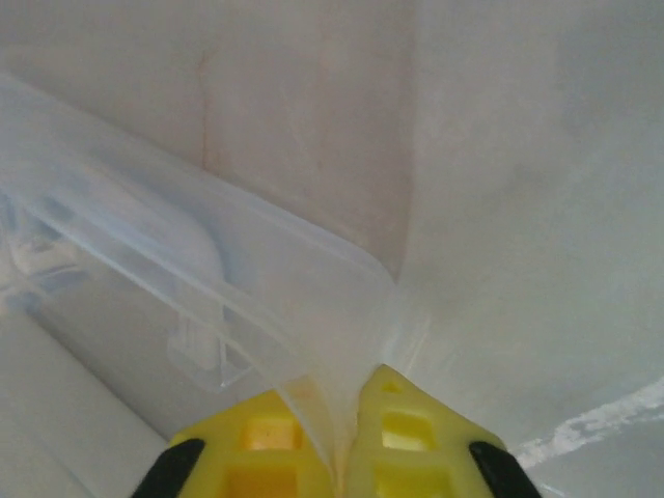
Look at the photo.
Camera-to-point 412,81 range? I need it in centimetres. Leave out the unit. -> 8.9
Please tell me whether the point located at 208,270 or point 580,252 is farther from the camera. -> point located at 208,270
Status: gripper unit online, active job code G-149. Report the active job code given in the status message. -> The active job code is G-149.
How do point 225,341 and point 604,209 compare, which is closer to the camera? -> point 604,209
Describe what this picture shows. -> A gripper with two yellow fingers is at the edge of a clear plastic item, which rests on a pale, marble-like surface.
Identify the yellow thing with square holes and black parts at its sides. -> It is a gripper with two yellow fingers.
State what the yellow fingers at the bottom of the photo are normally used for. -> Gripping and holding objects
